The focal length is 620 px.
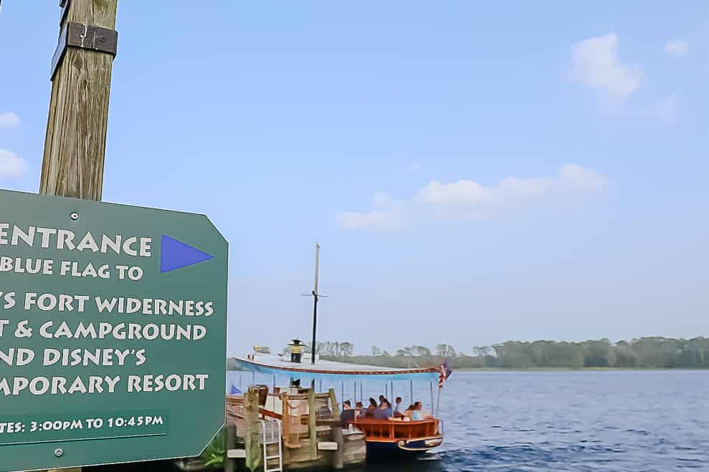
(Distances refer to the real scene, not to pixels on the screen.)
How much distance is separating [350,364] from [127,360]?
26490 mm

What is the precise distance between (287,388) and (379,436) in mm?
4523

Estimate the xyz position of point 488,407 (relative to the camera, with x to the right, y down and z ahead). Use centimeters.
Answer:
(1466, 1917, 7543)

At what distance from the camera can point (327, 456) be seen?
74.8ft

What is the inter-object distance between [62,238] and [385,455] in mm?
26120

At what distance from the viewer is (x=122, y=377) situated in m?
2.01

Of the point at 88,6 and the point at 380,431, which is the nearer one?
the point at 88,6

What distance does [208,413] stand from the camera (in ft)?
7.18

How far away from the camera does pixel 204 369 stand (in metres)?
2.20

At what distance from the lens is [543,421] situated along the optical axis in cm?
5459

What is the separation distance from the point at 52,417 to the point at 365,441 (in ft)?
78.5

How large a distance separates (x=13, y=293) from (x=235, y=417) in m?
23.0

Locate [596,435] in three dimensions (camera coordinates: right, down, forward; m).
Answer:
(14.98, 12.43, 43.12)

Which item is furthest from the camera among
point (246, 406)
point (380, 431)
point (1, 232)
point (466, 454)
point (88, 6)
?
point (466, 454)

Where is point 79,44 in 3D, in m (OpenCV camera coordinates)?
(-1.05, -0.72, 2.21)

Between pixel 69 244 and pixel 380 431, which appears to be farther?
pixel 380 431

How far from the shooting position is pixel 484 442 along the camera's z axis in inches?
1454

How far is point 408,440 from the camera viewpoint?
26187 mm

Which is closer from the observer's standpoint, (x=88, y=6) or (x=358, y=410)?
(x=88, y=6)

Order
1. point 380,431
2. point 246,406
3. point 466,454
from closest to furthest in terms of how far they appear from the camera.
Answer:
point 246,406 < point 380,431 < point 466,454

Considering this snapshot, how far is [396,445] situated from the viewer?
86.0ft

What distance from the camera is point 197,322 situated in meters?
2.18

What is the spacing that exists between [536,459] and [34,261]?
103 feet
